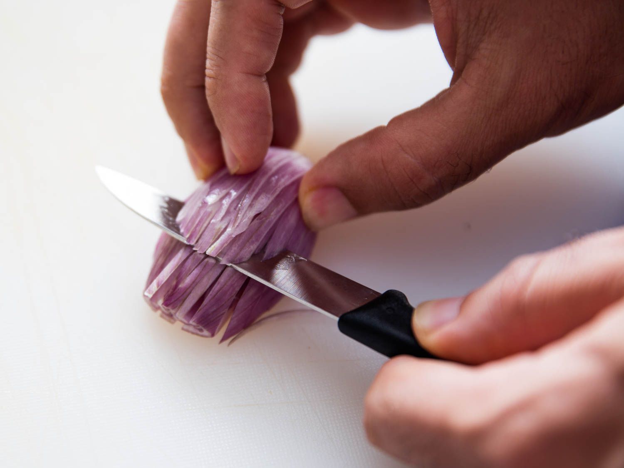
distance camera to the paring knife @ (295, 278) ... 0.206 m
